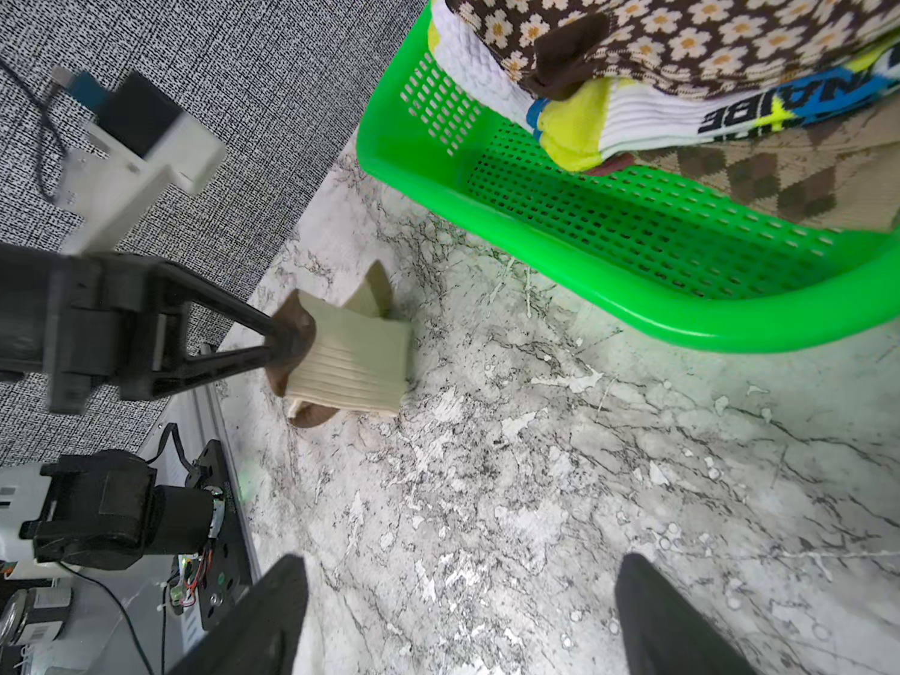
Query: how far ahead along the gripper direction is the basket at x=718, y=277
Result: 15.9cm
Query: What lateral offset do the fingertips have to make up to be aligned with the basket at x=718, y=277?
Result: right by 14.4cm
